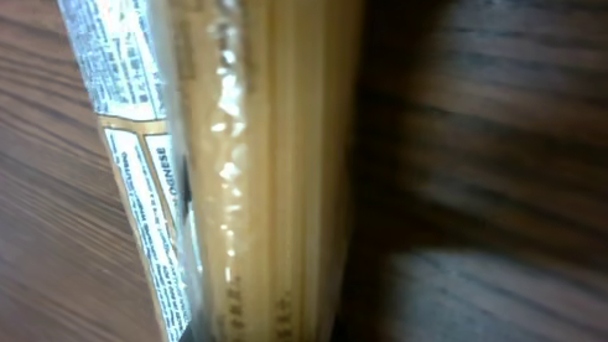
### Work out how far pixel x=67, y=291 is from the camera's viewpoint. (Unit: inches) No need to be exact. Say it as you would aloud.
eight inches

### Work out how far the packet at pixel x=248, y=164 is from the camera's viewpoint. (Unit: inches) No need to be exact. Say it as you would aloud.
two inches

### Work out how far pixel x=35, y=260 is from the camera's viewpoint. (Unit: inches) No need to be exact. Say it as you would aloud.
eight inches

### Work out how far pixel x=577, y=122 is from the camera's viewpoint. (Unit: inches) No need to be exact. Say it as you would aloud.
three inches

### Work out how far pixel x=20, y=321 is from the camera's viewpoint. (Unit: inches) No need to be exact. Say it as you would aloud.
eleven inches

### Work out how far pixel x=461, y=184 is from the camera's viewpoint. (Unit: inches) No need to be exact. Say it as you would aloud.
three inches

### How far off is pixel x=575, y=193 from whoever took this picture? (Unit: inches) No need to be exact. Say it as you would aloud.
three inches

